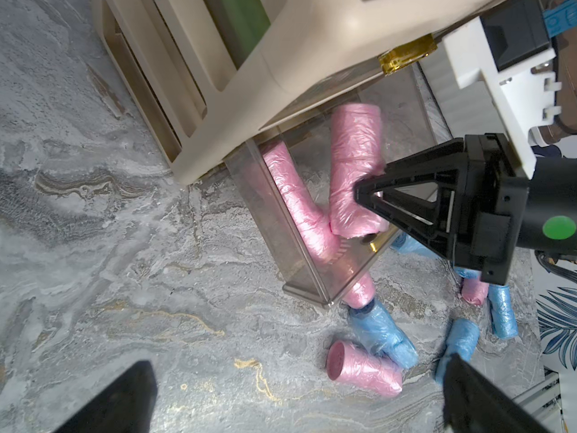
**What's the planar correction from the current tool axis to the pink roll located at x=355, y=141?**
right 1.7 in; up 0.8 in

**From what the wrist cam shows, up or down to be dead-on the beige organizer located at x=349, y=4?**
up

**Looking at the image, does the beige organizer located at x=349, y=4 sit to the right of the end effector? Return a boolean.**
true

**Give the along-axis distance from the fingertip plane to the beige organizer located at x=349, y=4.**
1.6 in

